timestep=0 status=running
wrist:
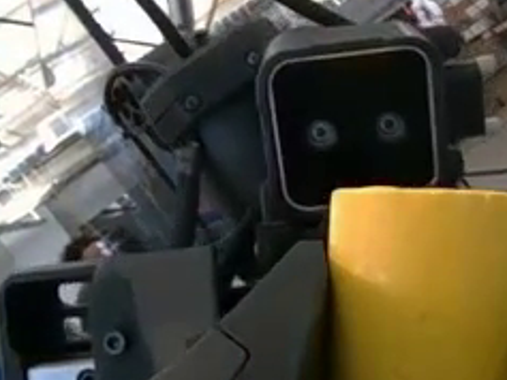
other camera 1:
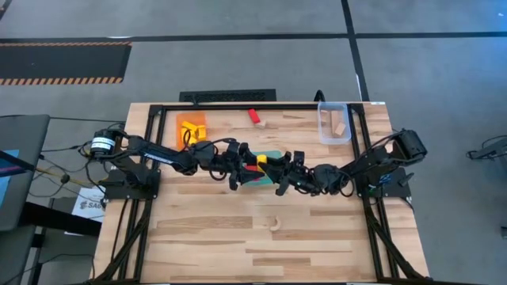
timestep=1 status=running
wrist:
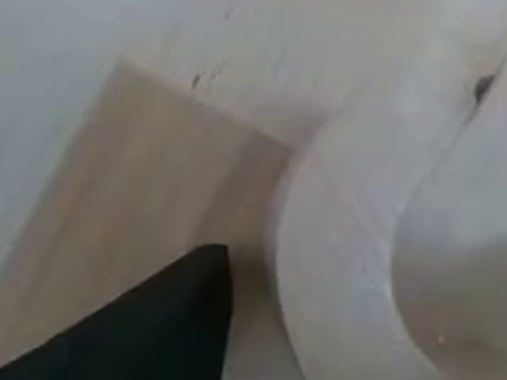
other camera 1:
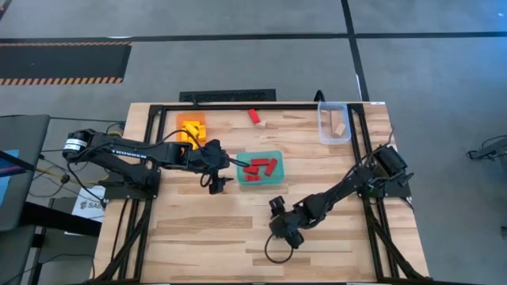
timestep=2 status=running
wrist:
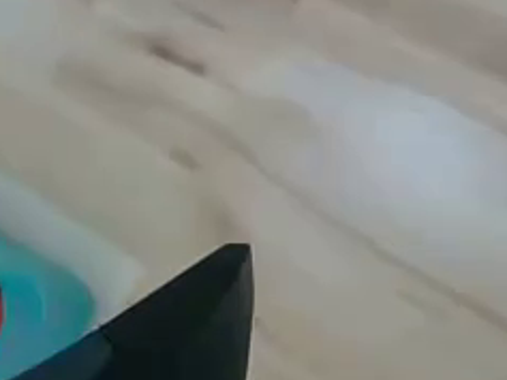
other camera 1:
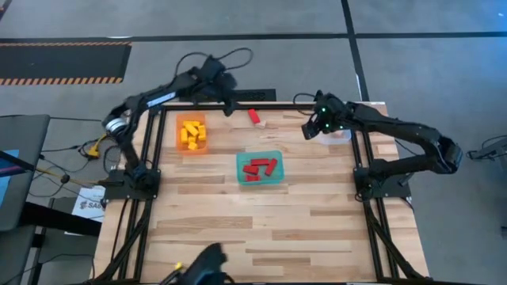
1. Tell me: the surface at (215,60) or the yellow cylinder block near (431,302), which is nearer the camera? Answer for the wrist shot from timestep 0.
The yellow cylinder block near (431,302)
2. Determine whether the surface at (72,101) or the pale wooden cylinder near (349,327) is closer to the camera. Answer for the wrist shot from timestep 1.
The pale wooden cylinder near (349,327)
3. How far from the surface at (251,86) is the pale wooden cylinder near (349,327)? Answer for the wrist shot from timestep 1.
Approximately 4.5 centimetres
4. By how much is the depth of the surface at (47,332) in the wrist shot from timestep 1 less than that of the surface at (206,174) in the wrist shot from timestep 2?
17.7 centimetres
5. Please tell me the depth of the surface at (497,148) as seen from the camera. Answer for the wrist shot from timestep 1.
Approximately 11.4 centimetres
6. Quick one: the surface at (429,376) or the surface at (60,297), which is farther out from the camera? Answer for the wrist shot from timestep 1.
The surface at (60,297)
